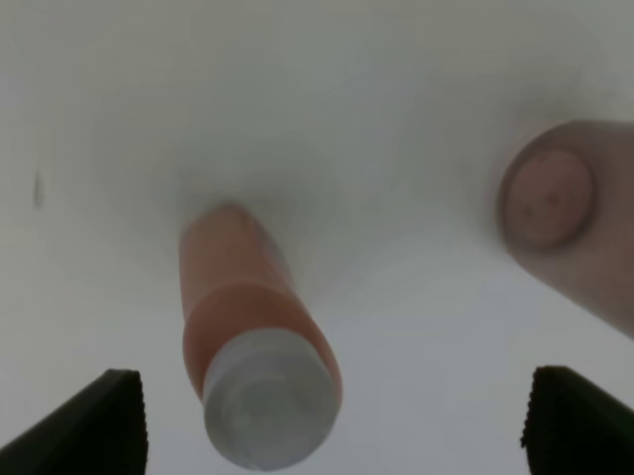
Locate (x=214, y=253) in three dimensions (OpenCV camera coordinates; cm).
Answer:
(-3.1, 0.4, 17.1)

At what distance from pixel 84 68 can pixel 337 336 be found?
133 mm

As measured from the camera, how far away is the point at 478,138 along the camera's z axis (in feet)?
0.752

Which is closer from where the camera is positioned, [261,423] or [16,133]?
[261,423]

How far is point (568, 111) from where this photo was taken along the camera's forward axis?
0.767 feet

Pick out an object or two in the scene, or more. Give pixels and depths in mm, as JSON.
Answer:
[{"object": "pink bottle", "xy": [239, 297], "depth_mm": 138}, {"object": "mauve cup", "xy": [555, 209], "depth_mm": 207}]

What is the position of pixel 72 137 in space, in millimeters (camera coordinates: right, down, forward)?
(-82, -34, 199)

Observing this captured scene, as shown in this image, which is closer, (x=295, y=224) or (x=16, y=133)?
(x=16, y=133)

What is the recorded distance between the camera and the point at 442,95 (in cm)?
22.2

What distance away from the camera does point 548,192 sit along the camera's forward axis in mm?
213

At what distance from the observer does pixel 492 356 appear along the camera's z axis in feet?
0.845

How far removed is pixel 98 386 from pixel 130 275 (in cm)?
11.2

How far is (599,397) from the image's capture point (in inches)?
4.07

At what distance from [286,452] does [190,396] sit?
124 mm

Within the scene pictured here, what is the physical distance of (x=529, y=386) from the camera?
26.6 centimetres

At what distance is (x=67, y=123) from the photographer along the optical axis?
198 millimetres

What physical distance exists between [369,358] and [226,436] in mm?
133
